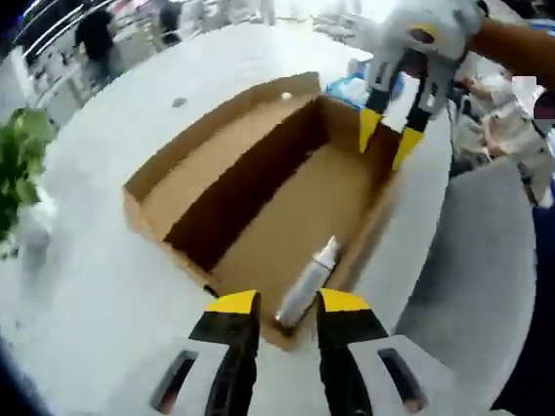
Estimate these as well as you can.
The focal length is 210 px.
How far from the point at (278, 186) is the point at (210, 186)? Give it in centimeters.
12.4 cm.
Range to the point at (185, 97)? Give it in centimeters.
43.6 cm.
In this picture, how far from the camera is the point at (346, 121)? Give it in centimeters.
28.4 cm.
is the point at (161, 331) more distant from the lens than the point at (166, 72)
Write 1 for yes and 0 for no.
0
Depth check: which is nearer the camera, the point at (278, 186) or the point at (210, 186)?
The point at (210, 186).
